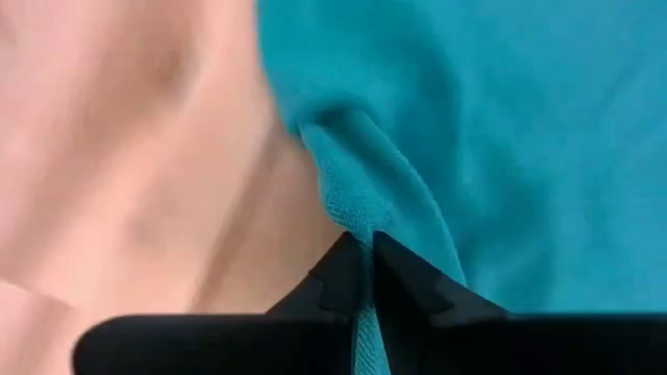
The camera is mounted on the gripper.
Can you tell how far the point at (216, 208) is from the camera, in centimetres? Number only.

18

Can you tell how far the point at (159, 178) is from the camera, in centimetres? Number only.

18

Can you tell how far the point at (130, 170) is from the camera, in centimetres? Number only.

18

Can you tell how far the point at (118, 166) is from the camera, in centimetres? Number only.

18

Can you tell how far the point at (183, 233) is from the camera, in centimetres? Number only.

18

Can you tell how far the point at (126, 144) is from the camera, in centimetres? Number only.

18

